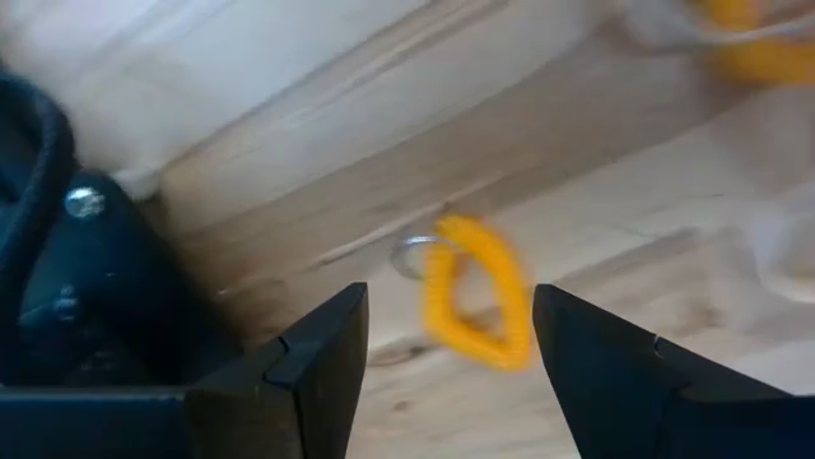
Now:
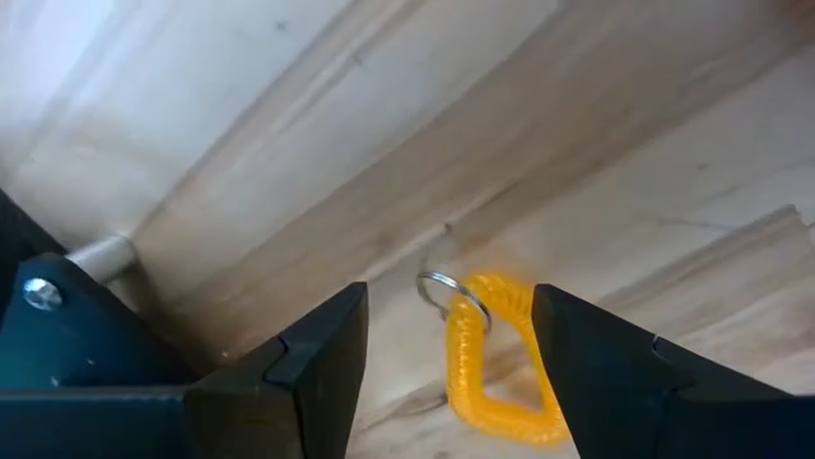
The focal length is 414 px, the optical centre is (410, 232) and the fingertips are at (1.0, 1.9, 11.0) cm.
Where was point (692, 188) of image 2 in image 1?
[633, 204]
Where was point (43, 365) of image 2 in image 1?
[61, 270]
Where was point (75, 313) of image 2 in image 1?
[108, 225]
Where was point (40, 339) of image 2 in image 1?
[65, 245]
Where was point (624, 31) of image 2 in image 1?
[604, 81]
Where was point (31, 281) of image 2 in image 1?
[76, 189]
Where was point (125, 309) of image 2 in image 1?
[152, 232]
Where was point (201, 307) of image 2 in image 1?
[212, 245]
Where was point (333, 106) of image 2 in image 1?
[373, 92]
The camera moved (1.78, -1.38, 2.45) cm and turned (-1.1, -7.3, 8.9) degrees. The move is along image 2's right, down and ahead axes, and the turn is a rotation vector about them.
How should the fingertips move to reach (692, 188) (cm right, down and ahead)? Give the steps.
Same point in image 1: (633, 204)
Lens distortion: small
Without the rotation = (633, 204) rotated by (1.1, 7.3, -8.9) degrees = (698, 152)
Shift in y = 152 − 188 = -36 px
Pixels from centre = 152 − 232 = -80 px
Depth = (focal length × move down − pixels from centre × move ahead) ÷ shift = (414 × (-1.38) − (-80) × 2.45) ÷ (-36) = (-571.32 − (-196)) ÷ (-36) = -375.32 ÷ (-36) = 10.4 cm
Right of the camera = (x − centre x) × depth ÷ focal length = (692 − 410) × 10.4 ÷ 414 = 7.1 cm
Down from the camera = (y − centre y) × depth ÷ focal length = (188 − 232) × 10.4 ÷ 414 = -1.1 cm
Offset = (right, down, depth) − fingertips = (7.1, -1.1, 10.4) − (1.0, 1.9, 11.0) = (6.1, -3.0, -0.6) cm
Would closing now pinch that exact spot? no
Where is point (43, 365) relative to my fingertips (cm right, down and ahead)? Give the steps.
Same point in image 1: (61, 270)
Lens distortion: small
Without the rotation = (61, 270) rotated by (1.1, 7.3, -8.9) degrees = (152, 304)
Shift in x = 152 − 43 = 109 px
Pixels from centre = 152 − 410 = -258 px
Depth = (focal length × move right − pixels from centre × move ahead) ÷ shift = (414 × 1.78 − (-258) × 2.45) ÷ 109 = (736.92 − (-632.1)) ÷ 109 = 1369.02 ÷ 109 = 12.6 cm
Right of the camera = (x − centre x) × depth ÷ focal length = (43 − 410) × 12.6 ÷ 414 = -11.2 cm
Down from the camera = (y − centre y) × depth ÷ focal length = (365 − 232) × 12.6 ÷ 414 = 4.0 cm
Offset = (right, down, depth) − fingertips = (-11.2, 4.0, 12.6) − (1.0, 1.9, 11.0) = (-12.2, 2.1, 1.6) cm
Would closing now pinch that exact spot? no
